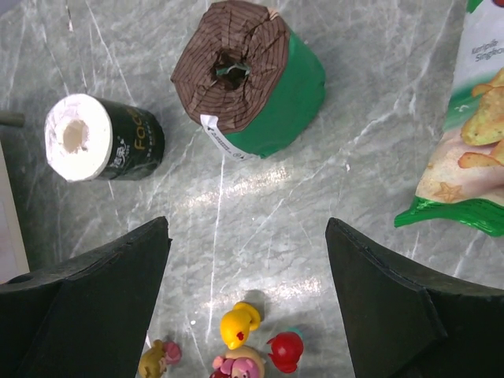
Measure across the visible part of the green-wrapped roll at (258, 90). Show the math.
Real span ≈ 14.5 cm
Edges: (197, 26), (299, 133)
Apparent span = √((299 − 197)² + (133 − 26)²) = 148 px
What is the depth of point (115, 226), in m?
0.466
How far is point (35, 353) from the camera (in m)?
0.064
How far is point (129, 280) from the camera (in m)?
0.104
